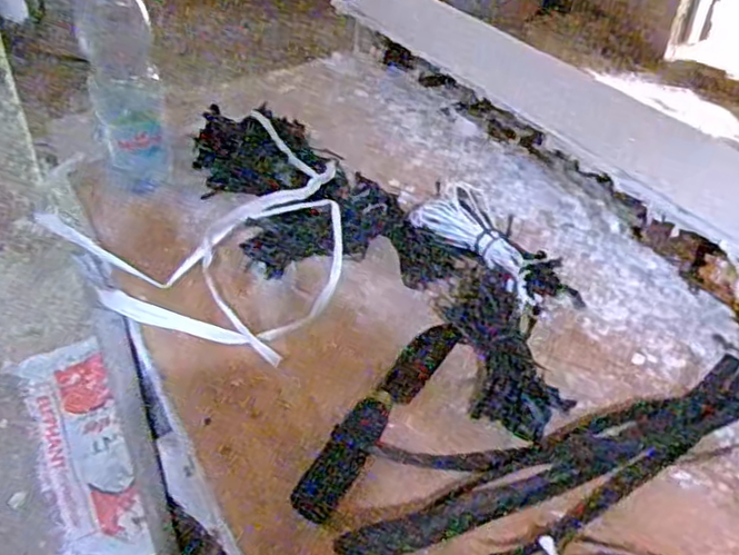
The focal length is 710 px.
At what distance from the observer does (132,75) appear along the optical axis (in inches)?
25.01

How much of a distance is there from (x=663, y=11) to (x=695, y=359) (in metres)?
2.293

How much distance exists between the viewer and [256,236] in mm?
616

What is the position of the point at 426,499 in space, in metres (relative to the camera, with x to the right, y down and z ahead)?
(0.036, 0.145, 0.473)

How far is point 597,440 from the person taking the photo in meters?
0.508

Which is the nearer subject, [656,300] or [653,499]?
[653,499]

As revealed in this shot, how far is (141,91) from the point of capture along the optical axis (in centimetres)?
65.3

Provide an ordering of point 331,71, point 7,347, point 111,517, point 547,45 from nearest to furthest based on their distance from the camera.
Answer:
point 331,71 < point 111,517 < point 7,347 < point 547,45

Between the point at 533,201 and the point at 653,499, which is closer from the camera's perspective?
the point at 653,499

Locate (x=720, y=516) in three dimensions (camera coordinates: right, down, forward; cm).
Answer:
(22.4, 15.3, 48.2)

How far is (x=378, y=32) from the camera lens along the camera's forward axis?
3.051 feet

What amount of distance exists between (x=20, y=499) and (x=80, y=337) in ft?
1.176

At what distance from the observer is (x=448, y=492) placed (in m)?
0.478

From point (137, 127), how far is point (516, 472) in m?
0.465

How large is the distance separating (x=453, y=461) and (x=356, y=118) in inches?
18.09

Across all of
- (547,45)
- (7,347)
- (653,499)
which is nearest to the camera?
(653,499)

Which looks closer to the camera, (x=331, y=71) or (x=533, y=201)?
(x=533, y=201)

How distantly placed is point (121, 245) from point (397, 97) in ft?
1.259

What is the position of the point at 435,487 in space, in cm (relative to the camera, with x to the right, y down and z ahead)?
(4.3, 13.9, 48.1)

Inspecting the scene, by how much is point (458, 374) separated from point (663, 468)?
149 millimetres

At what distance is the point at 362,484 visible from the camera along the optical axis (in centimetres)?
46.9

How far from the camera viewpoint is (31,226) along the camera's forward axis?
1.812 metres

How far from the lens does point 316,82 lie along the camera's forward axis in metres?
0.878
